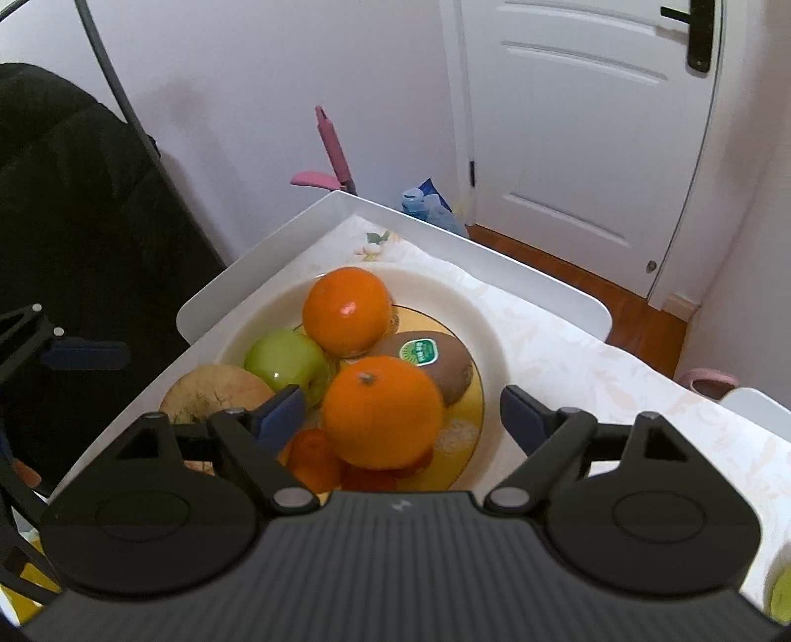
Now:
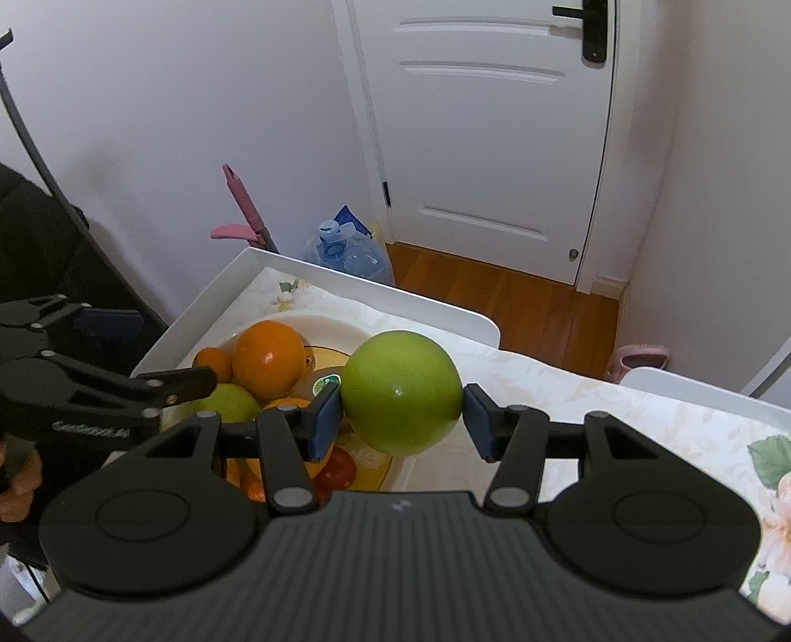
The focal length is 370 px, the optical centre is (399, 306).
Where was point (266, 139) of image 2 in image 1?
[358, 98]
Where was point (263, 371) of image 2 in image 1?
[339, 323]
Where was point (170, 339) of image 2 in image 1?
[233, 275]
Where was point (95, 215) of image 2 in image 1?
[169, 147]
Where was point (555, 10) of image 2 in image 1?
[663, 11]
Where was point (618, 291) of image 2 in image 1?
[689, 313]
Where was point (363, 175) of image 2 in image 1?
[451, 150]
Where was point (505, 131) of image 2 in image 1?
[602, 127]
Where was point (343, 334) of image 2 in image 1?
[436, 297]
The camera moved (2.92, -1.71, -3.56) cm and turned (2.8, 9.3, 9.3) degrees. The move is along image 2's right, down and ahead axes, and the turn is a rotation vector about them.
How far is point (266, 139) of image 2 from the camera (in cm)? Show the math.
In image 1: (358, 98)
Lens distortion: too large to triangulate
Depth by eye ≈ 86.8 cm
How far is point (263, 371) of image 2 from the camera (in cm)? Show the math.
In image 1: (339, 323)
Lens distortion: too large to triangulate
Depth by eye ≈ 25.1 cm
